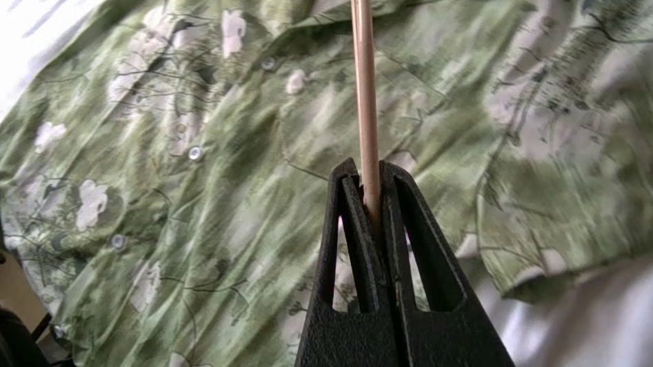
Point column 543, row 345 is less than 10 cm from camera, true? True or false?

False.

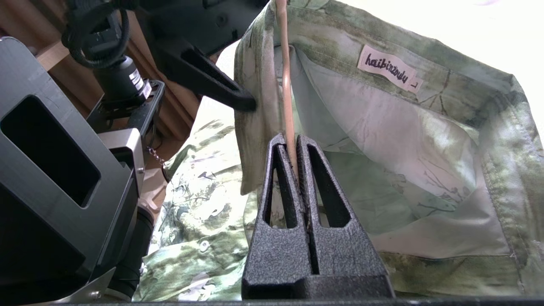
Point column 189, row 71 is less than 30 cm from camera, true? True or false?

True.

